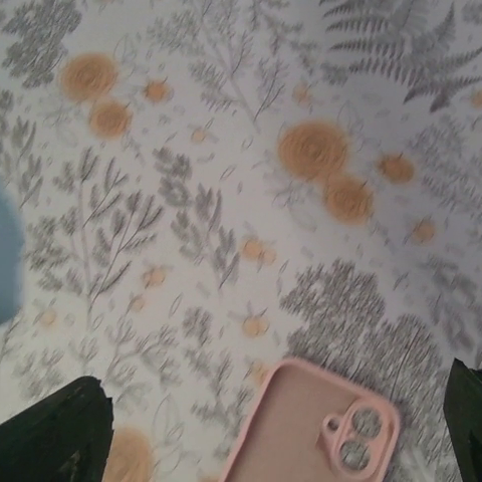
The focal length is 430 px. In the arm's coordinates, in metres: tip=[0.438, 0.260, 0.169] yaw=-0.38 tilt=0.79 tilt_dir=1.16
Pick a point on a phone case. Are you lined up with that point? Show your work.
Phone case: at (321, 426)
Going straight down, the gripper lands at: (281, 399)
Offset right in the picture ≈ 0.022 m
Offset up in the picture ≈ -0.014 m
Picture right, in the arm's axes = (cos(yaw), sin(yaw)) = (cos(-0.38), sin(-0.38)) = (0.929, -0.371)
Picture up, in the arm's axes = (-sin(yaw), cos(yaw)) = (0.371, 0.929)
Move = offset right × picture right + offset up × picture up = 0.022 × (0.929, -0.371) + (-0.014) × (0.371, 0.929) = (0.015, -0.021) m
New position = tip + move = (0.438, 0.260) + (0.015, -0.021) = (0.453, 0.239) m
Length of the move = √(0.015² + (-0.021)²) = 0.026 m
Lined up (within 0.02 m)? 0.026 ≥ 0.02, so no
